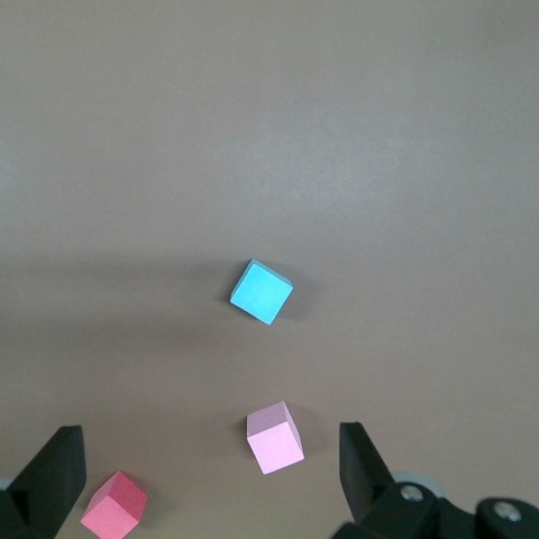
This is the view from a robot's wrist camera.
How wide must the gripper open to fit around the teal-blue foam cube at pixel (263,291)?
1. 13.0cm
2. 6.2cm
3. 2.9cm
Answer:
2. 6.2cm
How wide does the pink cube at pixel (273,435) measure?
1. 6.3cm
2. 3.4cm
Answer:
1. 6.3cm
